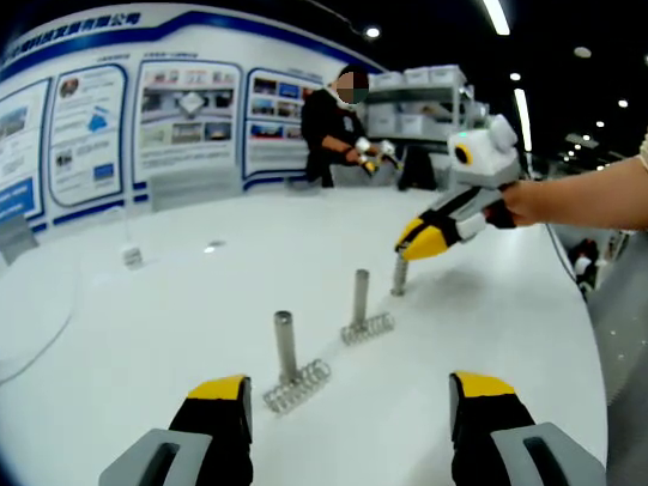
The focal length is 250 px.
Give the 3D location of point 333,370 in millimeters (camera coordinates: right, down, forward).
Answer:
(6, 97, 177)

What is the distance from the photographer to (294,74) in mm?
2212

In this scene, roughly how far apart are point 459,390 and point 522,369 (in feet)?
0.490

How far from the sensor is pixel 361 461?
103mm

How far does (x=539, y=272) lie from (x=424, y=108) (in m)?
3.383

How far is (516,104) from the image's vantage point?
2.676 m

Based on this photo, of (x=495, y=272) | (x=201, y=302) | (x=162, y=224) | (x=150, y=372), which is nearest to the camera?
(x=150, y=372)

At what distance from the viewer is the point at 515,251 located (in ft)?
1.512

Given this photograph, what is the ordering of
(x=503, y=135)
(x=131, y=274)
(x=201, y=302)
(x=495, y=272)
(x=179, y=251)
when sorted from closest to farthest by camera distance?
(x=503, y=135) < (x=201, y=302) < (x=131, y=274) < (x=495, y=272) < (x=179, y=251)

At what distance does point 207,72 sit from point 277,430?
2.407 meters

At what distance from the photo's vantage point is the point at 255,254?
409 millimetres

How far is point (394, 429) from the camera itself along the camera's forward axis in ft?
0.404

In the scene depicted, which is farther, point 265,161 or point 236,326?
point 265,161

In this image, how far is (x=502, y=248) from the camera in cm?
47.7

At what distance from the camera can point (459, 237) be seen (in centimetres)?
24.4

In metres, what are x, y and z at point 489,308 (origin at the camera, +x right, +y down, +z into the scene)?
(0.198, 0.077, 0.251)

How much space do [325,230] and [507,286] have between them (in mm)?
378

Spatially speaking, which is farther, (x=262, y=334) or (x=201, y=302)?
(x=201, y=302)

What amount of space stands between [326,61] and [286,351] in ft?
10.257

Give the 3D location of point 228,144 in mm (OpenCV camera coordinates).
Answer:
(-855, -875, 2020)

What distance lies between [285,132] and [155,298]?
7.964 ft

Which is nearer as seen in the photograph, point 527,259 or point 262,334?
point 262,334

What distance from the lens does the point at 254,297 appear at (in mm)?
279
